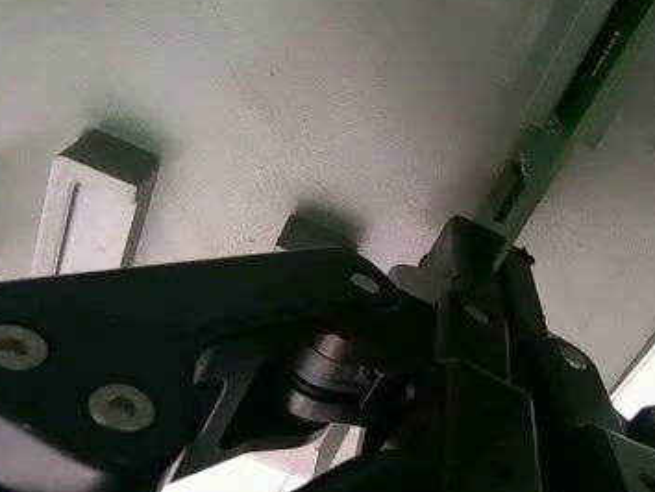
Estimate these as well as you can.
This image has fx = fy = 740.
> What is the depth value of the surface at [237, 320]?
about 9.7 centimeters
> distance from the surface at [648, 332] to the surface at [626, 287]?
about 1.4 centimeters
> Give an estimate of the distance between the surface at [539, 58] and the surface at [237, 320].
about 8.4 centimeters
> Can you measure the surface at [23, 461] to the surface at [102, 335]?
about 1.7 centimeters
